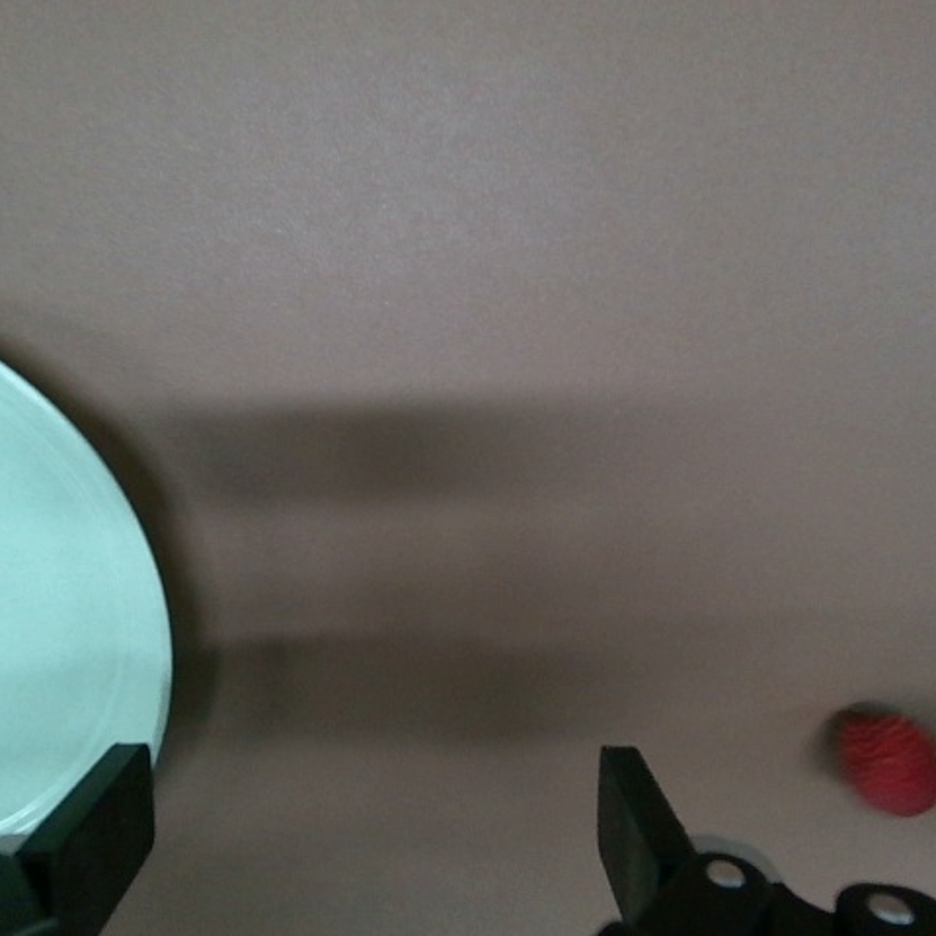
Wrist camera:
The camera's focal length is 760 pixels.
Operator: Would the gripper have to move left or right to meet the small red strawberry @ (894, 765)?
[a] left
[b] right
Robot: b
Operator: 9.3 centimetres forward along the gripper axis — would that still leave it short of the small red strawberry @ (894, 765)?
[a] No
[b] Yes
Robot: a
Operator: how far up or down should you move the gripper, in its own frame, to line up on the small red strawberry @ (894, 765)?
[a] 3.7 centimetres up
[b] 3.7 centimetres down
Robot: b
